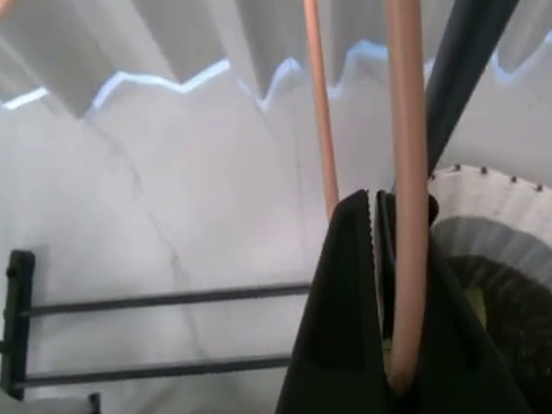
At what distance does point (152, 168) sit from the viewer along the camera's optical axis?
3.908 ft

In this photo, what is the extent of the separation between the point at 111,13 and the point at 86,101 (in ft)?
0.856

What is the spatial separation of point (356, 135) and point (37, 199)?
73.0cm

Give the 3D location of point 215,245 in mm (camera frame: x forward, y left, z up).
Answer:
(1127, 128, -84)

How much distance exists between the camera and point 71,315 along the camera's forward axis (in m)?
1.110

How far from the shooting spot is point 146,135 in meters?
1.214

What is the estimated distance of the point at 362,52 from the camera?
1198 mm

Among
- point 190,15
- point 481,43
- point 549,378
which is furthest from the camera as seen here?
point 190,15

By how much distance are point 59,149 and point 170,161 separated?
0.848 feet

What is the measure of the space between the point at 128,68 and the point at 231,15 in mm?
344

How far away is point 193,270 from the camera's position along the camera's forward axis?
1116 millimetres

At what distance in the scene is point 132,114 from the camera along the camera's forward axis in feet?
4.037

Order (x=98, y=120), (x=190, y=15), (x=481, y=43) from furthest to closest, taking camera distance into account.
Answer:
(x=98, y=120) > (x=190, y=15) > (x=481, y=43)

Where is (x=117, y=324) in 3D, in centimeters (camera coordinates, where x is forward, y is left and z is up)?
(109.4, 32.7, -24.6)

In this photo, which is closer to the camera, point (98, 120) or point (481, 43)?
point (481, 43)

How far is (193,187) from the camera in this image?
1170 millimetres

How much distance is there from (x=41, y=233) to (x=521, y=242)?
0.984 meters

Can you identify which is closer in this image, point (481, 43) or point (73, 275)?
point (481, 43)

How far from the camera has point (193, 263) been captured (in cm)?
112.2

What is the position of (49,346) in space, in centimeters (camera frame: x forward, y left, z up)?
(109.7, 46.6, -29.0)

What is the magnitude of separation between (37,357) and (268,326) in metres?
0.479

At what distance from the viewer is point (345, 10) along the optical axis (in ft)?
3.243

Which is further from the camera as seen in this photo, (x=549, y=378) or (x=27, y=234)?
(x=27, y=234)
